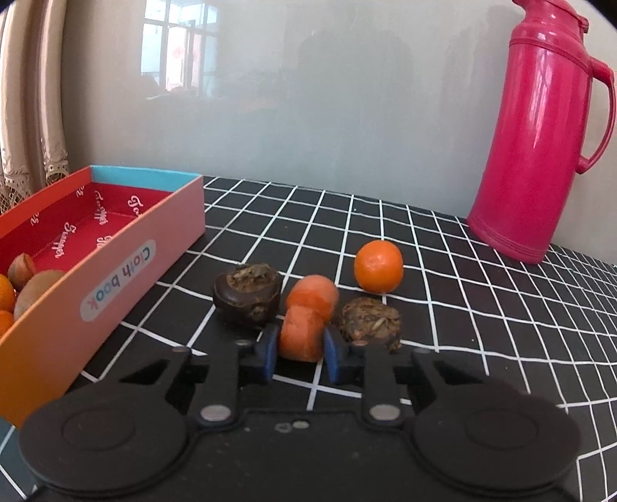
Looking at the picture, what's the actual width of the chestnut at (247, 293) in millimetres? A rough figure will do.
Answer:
43
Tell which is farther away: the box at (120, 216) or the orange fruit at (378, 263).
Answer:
box
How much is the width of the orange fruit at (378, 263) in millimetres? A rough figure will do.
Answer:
37
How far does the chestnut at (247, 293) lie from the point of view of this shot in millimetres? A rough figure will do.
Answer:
173
